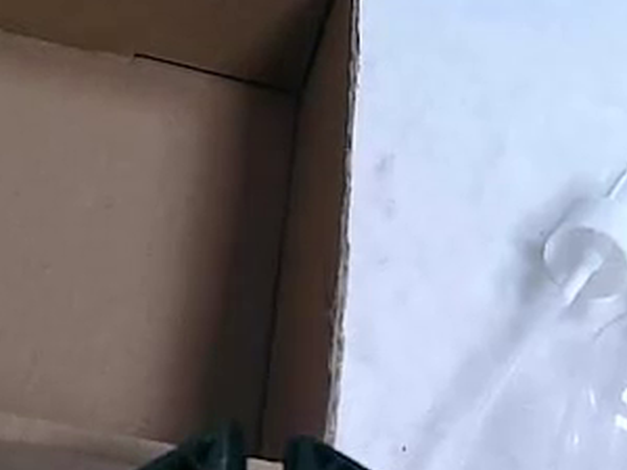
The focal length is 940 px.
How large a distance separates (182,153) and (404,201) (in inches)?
2.73

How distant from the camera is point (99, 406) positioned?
0.227 m

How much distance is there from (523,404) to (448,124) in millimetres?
117

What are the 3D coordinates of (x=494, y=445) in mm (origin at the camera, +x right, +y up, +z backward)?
(44, -51, -224)

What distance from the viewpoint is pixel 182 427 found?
0.227 meters

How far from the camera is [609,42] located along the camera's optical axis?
38.0 cm

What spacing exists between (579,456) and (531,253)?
7.2cm

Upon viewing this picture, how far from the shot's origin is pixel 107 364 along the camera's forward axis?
0.235 meters

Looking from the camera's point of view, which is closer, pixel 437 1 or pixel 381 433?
pixel 381 433

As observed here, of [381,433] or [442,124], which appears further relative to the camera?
[442,124]

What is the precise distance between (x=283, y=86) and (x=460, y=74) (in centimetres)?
7.3

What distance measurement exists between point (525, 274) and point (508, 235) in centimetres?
1.7

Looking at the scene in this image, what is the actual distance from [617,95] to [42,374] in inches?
9.29

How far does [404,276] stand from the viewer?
271 millimetres

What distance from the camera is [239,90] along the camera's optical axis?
1.009 ft

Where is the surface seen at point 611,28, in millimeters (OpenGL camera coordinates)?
(119, 82, -387)

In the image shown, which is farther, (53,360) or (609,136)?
(609,136)

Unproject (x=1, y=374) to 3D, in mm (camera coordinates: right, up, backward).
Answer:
(-76, -34, -227)

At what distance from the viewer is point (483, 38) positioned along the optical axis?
364 mm

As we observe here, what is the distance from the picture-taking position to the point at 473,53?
0.356 m

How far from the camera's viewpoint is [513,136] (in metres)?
0.325
